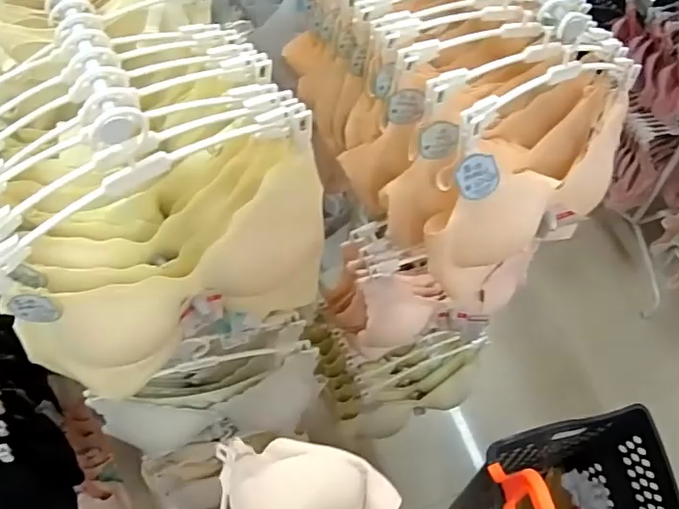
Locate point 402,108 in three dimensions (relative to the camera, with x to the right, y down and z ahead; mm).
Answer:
(64, -141, 563)

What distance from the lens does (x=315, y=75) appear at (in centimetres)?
69.4

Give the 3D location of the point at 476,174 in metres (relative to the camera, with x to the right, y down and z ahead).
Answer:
(0.117, -0.069, 0.493)

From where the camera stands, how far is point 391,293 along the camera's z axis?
85.1 cm

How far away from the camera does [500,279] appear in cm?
88.8

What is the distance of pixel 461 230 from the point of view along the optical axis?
0.534m

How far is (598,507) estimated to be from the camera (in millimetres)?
1260

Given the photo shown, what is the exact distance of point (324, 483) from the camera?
1.518ft

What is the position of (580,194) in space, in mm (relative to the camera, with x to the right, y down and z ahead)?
(255, -72, 594)

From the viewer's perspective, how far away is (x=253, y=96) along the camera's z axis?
18.06 inches

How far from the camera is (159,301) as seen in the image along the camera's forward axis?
0.492 metres

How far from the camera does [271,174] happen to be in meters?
0.479
